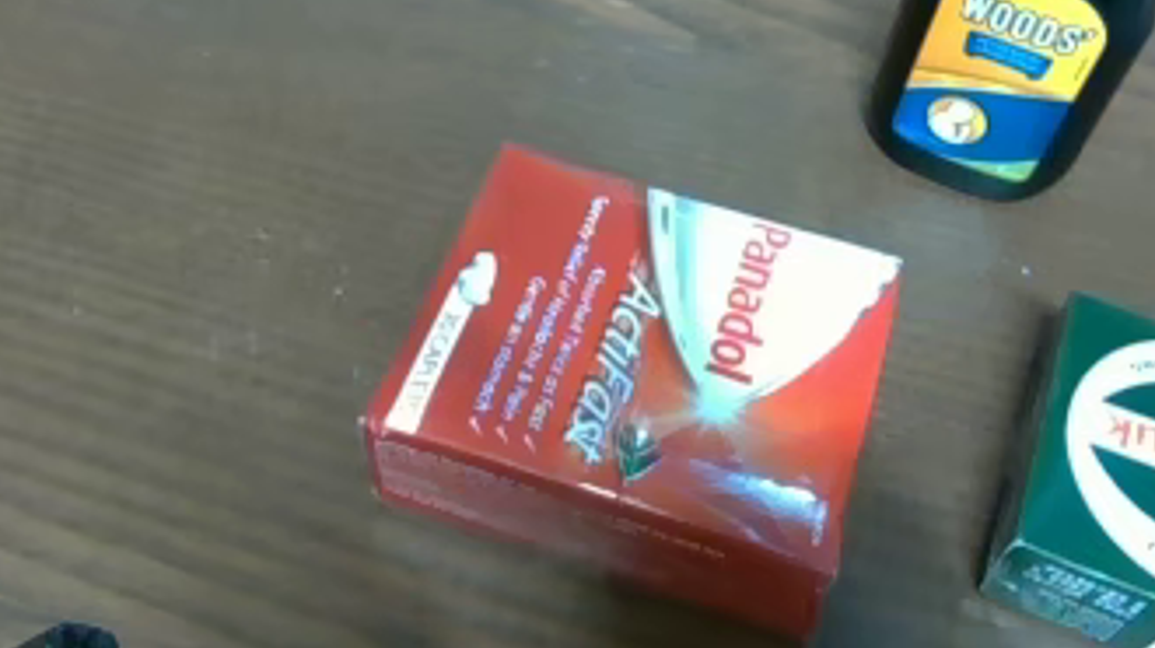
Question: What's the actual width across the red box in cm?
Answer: 8.3 cm

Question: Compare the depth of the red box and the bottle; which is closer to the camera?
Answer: the red box

